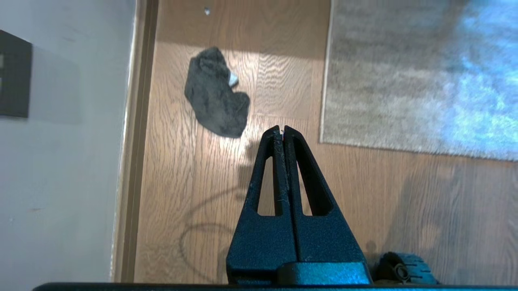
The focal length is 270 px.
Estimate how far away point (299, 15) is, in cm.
60.7
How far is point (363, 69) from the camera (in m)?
0.609
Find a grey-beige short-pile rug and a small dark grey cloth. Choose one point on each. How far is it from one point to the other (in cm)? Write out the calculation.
Grey-beige short-pile rug: at (421, 84), depth: about 61.3 cm
Small dark grey cloth: at (220, 105), depth: about 56.4 cm
Gap across the image: about 46.7 cm
Depth gap = 61.3 - 56.4 = 4.9 cm
Straight-line distance = sqrt(gap across the image^2 + depth gap^2) = sqrt(46.7^2 + 4.9^2) = 47.0 cm
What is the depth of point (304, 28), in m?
0.608
